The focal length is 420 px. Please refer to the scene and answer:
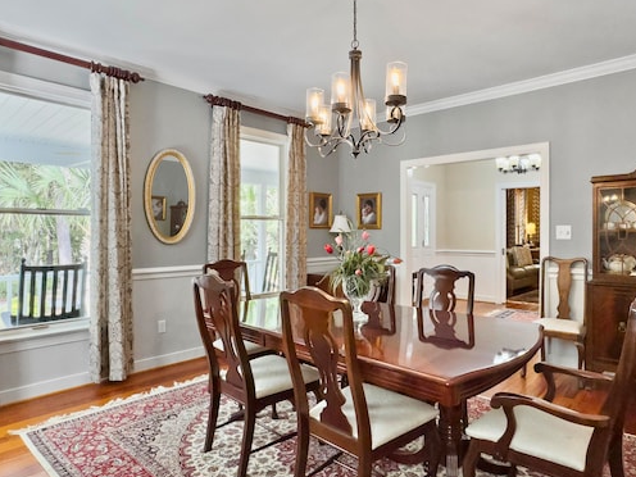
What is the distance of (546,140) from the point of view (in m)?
3.82

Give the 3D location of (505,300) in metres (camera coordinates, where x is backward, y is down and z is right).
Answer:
(-7.02, 1.07, 3.23)

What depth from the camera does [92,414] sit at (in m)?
2.94

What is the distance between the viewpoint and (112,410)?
9.80ft

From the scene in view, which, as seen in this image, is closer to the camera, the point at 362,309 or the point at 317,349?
the point at 317,349

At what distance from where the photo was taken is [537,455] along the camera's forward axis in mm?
1480

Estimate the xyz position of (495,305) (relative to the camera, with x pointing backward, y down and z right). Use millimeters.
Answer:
(-6921, 1139, 3008)

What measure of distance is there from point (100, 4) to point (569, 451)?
3.48 meters

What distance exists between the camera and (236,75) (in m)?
4.00

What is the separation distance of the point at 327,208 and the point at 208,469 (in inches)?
148

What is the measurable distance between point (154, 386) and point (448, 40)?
11.6 feet

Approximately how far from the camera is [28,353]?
332 centimetres

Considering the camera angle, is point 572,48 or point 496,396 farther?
point 572,48

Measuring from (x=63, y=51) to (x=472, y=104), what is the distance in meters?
3.67

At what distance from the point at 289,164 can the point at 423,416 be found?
3.68m

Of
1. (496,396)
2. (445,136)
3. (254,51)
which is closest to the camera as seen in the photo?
(496,396)

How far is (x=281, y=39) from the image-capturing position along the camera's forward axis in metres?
3.22

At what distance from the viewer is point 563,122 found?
3.71m

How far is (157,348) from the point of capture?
3982 mm

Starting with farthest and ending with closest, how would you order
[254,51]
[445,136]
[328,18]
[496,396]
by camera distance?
[445,136]
[254,51]
[328,18]
[496,396]

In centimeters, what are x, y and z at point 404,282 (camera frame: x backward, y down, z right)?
(-508, 54, 106)

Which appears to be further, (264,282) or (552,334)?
(264,282)

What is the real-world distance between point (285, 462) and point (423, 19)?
2.87 m
